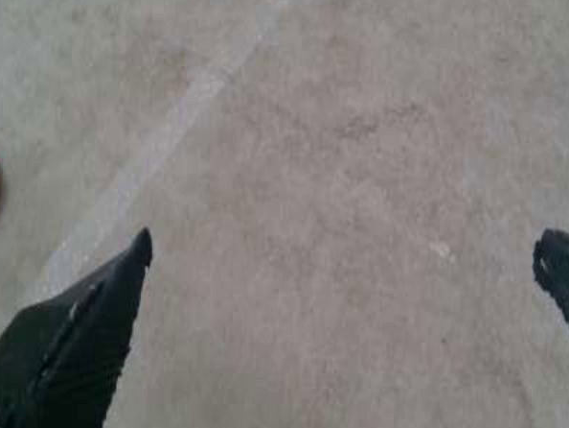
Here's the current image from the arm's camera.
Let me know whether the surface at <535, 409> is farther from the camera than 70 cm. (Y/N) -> N
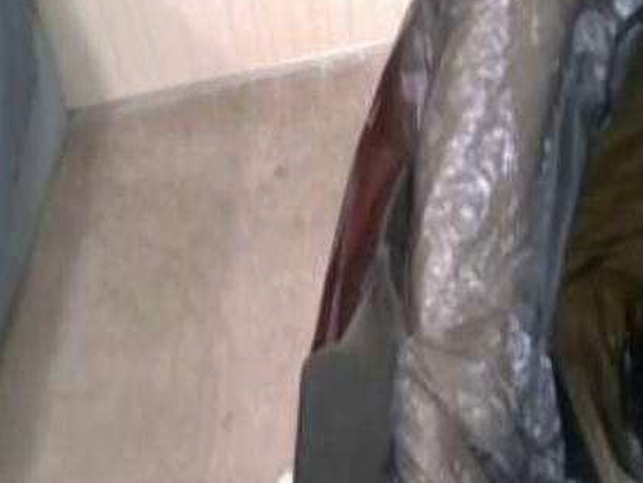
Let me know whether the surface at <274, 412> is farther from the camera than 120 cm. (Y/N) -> N
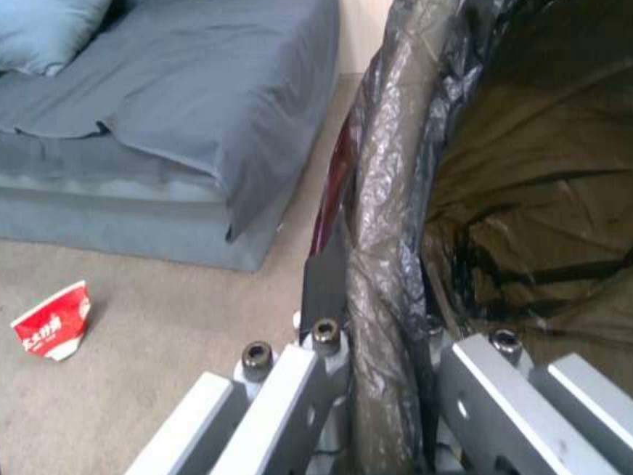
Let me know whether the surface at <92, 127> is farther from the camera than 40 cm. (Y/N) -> Y
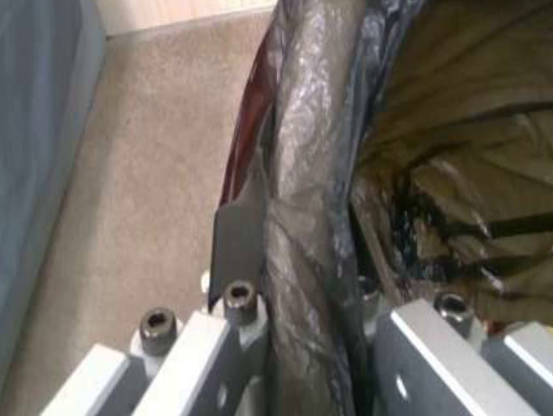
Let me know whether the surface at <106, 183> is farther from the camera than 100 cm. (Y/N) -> N
